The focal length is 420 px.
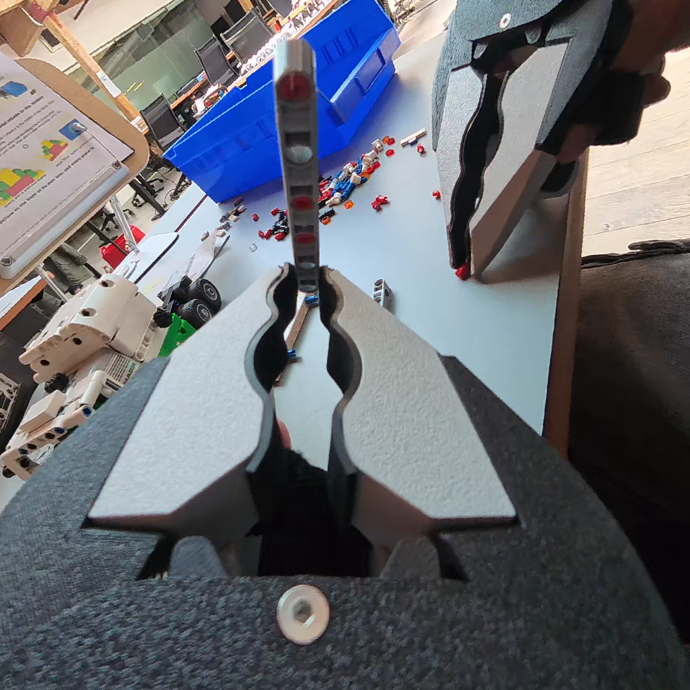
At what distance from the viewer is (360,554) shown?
16.6 cm

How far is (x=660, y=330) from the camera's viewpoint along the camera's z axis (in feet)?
1.09

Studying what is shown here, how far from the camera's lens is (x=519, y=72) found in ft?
0.62

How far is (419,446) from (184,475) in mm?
41

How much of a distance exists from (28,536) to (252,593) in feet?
0.12

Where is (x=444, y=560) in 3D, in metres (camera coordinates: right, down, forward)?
(0.014, 0.030, 0.064)

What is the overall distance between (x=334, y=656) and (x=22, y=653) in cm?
3.5

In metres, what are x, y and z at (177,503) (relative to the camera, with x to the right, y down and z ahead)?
(-0.026, 0.024, 0.065)

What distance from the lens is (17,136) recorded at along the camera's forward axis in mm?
522

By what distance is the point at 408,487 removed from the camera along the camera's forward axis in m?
0.07

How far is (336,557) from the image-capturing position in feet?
0.55

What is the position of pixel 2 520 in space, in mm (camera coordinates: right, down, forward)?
(-52, 26, 61)

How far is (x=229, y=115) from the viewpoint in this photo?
480 mm

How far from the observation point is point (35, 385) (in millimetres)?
469

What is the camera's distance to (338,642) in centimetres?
5.0
